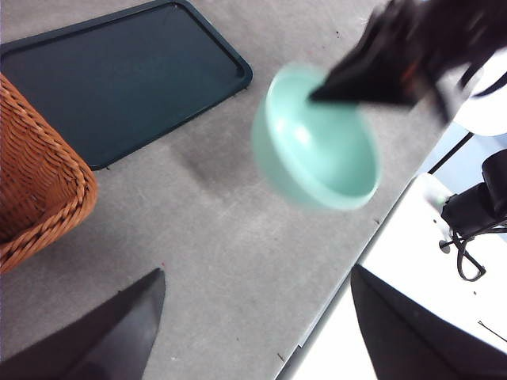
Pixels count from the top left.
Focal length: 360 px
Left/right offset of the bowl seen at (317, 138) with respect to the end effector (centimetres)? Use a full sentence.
In the left-right direction, the bowl seen at (317, 138) is displaced from the claw by 6 cm right.
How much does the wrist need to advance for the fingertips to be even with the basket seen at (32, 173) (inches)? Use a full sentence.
To be level with the basket seen at (32, 173), the gripper must still advance 7 in.
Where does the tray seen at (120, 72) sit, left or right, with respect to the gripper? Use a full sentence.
To line up with the tray seen at (120, 72), the gripper must shift left.
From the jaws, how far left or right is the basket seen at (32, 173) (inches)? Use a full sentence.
The sideways correction needed to align the end effector with the basket seen at (32, 173) is 7 in left.
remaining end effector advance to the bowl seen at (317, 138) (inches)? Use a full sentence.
For the fingertips to be even with the bowl seen at (317, 138), the arm must advance 10 in.
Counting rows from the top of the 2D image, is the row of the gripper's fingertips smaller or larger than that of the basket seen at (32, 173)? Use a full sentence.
The row number is larger for the gripper's fingertips.
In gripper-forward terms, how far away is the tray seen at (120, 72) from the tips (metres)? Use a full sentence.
The approach depth from the fingertips to the tray seen at (120, 72) is about 0.32 m.
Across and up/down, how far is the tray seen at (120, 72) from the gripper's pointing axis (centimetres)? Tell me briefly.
Move 16 cm left and 5 cm up.
